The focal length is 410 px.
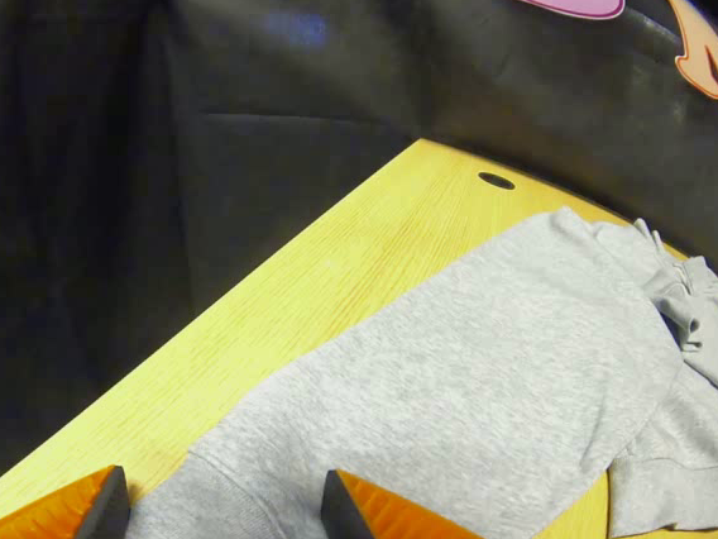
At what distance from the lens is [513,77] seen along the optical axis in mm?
538

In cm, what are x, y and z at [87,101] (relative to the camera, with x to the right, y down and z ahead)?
(-29.9, -24.5, 36.9)

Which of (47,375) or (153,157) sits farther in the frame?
(153,157)

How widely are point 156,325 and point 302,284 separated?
548 millimetres

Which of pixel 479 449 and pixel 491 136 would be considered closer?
pixel 479 449

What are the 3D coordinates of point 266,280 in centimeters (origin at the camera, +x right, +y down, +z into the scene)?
(-6.1, 0.8, 26.4)

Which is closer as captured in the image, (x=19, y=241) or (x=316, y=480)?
(x=316, y=480)

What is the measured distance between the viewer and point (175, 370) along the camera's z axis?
179 mm

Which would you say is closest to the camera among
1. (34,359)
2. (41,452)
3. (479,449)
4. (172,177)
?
(41,452)

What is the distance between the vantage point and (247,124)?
0.606 meters

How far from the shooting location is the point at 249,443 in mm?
147

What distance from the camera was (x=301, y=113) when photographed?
613 mm

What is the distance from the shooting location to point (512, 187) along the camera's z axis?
56.1 cm

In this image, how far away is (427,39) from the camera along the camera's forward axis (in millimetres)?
542

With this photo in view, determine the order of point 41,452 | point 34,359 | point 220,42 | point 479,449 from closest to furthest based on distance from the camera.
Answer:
point 41,452, point 479,449, point 34,359, point 220,42

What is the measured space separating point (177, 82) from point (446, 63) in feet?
1.390

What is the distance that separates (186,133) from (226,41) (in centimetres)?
19.3

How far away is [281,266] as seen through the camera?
0.929ft

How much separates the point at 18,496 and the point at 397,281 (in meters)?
0.275

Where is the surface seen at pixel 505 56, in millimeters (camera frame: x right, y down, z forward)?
(257, -366, 518)

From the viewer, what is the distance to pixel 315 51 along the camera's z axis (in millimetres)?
558

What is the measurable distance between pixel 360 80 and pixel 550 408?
586mm

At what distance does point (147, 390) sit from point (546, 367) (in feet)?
0.745
